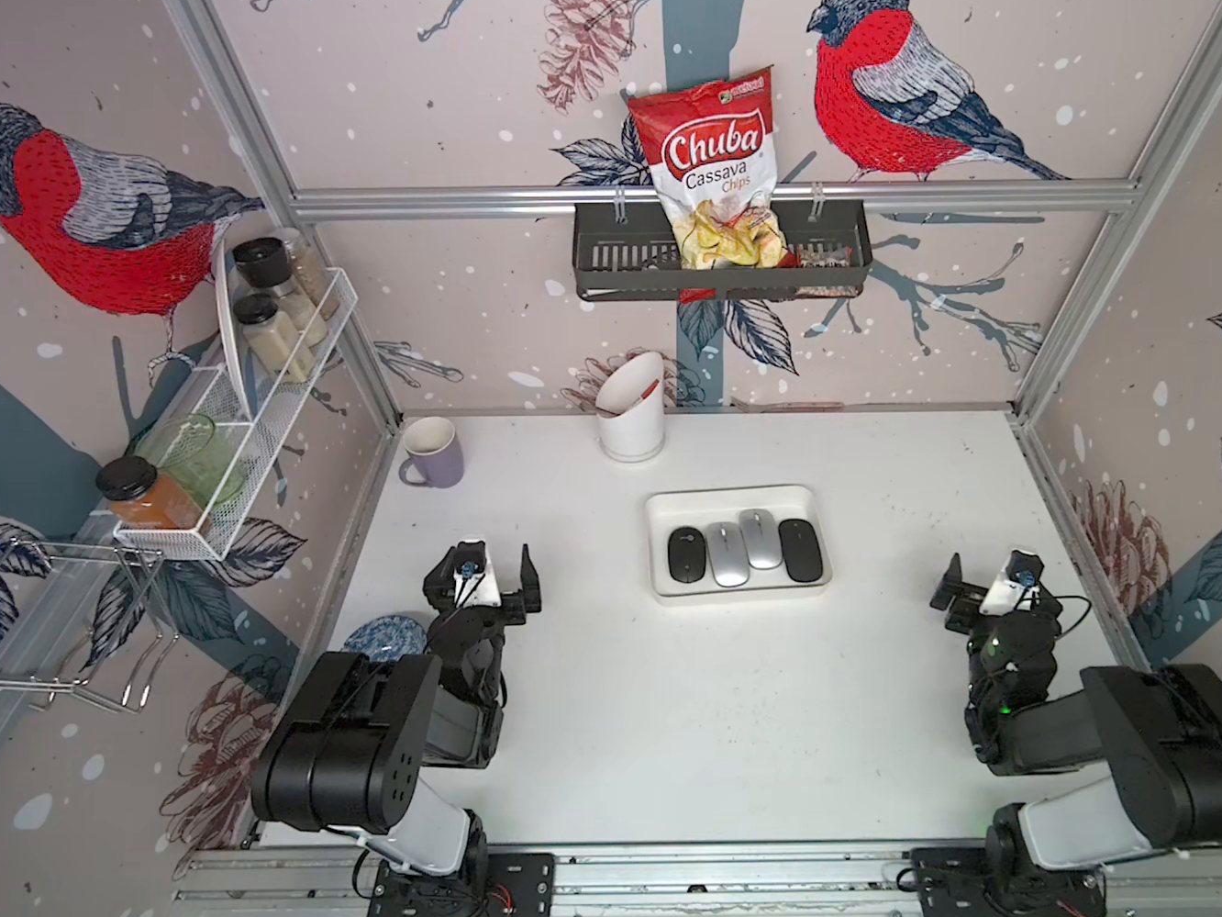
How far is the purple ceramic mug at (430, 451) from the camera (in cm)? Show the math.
Opposite edges: (430, 416), (430, 486)
True size: about 11.5 cm
Apparent size = 486 - 416 = 70 px
Focal length: about 670 px
Depth = focal length * true size / apparent size = 670 * 11.5 / 70 = 110.1 cm
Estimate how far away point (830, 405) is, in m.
1.259
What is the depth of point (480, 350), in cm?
116.9
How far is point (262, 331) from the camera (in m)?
0.765
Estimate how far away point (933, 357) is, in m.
1.216
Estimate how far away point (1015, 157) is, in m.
0.939
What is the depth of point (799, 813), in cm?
80.2
